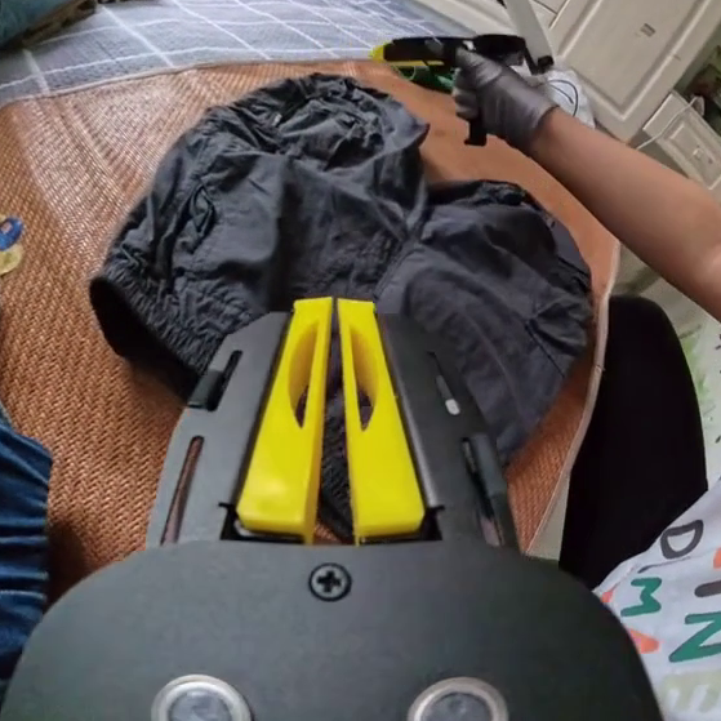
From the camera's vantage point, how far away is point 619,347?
0.52m

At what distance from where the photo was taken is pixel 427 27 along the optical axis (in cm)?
120.9

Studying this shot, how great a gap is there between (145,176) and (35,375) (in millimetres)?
247

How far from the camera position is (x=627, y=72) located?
99.0cm

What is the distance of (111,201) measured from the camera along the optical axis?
0.29 metres

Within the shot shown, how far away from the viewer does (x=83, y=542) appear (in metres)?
0.17

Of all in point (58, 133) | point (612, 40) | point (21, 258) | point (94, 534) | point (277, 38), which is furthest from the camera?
point (612, 40)

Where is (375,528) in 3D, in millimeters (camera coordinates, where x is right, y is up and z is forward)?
(3, -32, 67)

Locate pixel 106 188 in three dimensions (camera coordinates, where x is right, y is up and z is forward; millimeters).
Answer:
(-265, 169, 289)

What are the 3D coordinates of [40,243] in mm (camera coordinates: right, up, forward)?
(-291, 95, 236)

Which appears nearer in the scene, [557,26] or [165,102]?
[165,102]

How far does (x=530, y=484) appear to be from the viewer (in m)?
0.34

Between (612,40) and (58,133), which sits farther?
(612,40)

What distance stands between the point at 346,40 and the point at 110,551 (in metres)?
1.21

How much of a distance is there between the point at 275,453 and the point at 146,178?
38.8 cm

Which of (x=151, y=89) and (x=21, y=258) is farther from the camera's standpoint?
(x=151, y=89)

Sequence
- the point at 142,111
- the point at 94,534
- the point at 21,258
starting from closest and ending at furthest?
the point at 94,534 → the point at 21,258 → the point at 142,111

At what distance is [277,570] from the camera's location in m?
0.05

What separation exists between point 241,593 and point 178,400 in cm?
22.1

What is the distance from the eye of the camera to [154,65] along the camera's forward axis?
41.5 centimetres

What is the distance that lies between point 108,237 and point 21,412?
0.568 feet

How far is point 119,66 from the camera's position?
0.38m
